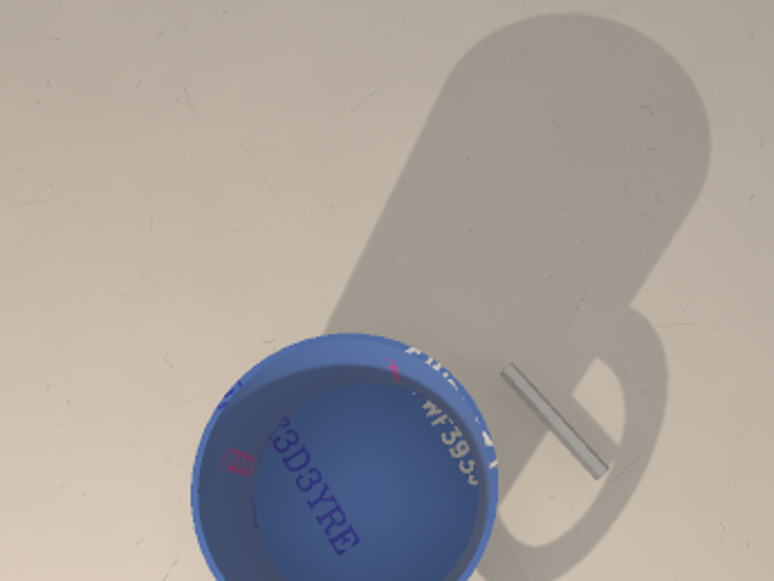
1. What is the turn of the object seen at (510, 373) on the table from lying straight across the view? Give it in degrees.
50 deg
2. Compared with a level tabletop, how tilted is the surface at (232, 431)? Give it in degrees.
90 deg
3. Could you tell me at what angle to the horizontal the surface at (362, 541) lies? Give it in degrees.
0 deg
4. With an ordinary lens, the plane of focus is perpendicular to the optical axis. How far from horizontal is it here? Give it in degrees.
17 deg
